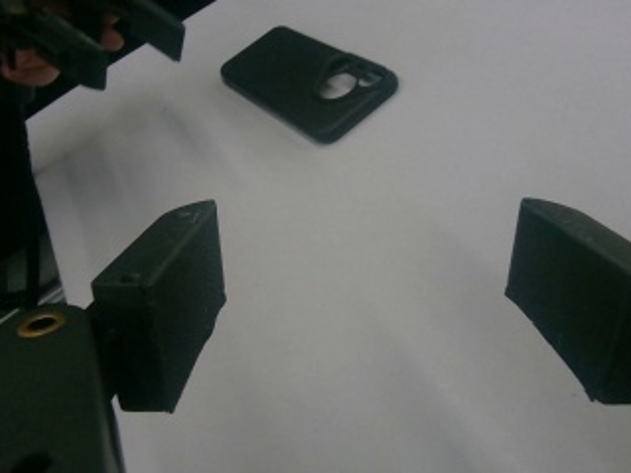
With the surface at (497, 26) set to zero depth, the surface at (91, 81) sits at -85 mm.
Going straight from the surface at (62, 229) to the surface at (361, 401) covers 280 mm.
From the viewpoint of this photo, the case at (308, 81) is 332 mm away.
